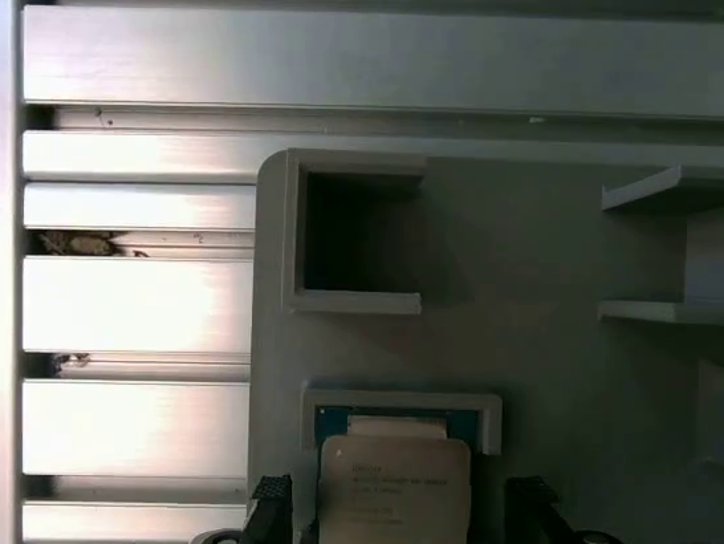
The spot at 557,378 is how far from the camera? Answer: around 16.1cm
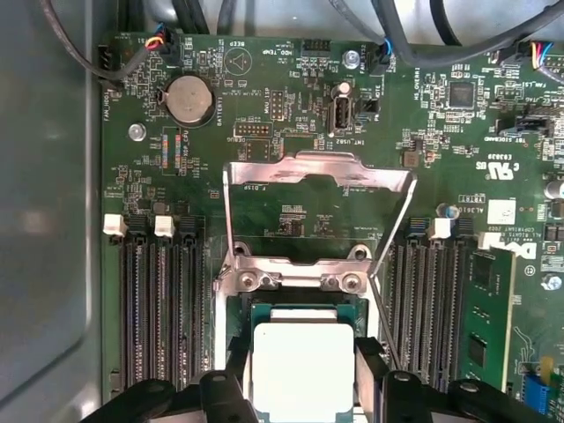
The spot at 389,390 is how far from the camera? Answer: around 9.8cm
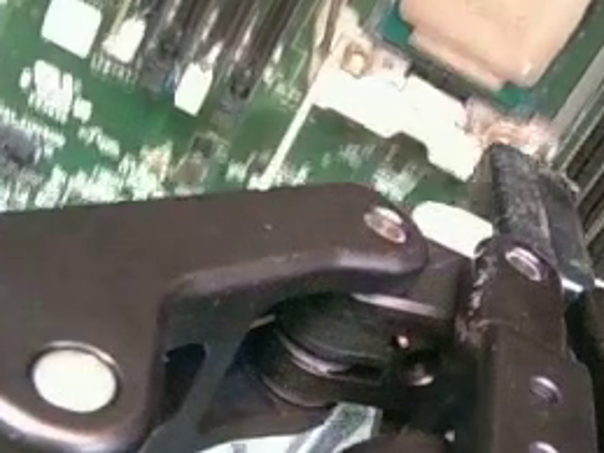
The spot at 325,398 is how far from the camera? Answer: around 11.0cm
